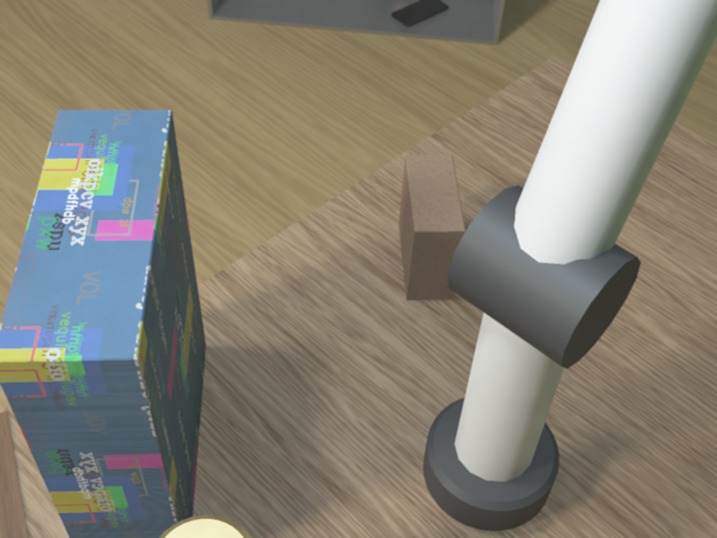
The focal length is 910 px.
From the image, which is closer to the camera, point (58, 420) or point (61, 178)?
point (58, 420)

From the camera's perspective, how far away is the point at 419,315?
690 millimetres

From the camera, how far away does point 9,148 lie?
204.3cm

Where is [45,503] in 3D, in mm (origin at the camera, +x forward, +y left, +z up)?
(576, 199, -149)

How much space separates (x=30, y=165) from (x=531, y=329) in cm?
179.2

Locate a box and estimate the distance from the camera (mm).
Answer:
[429, 225], 645 mm

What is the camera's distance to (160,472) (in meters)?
0.462

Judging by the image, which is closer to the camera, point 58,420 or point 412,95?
point 58,420

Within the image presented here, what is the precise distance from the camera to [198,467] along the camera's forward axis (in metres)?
0.597

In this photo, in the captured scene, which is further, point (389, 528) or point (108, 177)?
point (389, 528)

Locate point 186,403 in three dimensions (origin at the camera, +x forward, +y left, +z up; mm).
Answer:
(550, 104, -81)

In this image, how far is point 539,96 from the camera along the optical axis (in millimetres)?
876

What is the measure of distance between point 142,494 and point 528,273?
23.2cm

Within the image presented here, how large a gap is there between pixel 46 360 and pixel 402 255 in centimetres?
37.7

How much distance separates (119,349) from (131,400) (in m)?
0.032

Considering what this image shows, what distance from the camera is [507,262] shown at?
1.409 ft

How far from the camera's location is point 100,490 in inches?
18.58

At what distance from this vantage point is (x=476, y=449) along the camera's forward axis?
1.780 feet
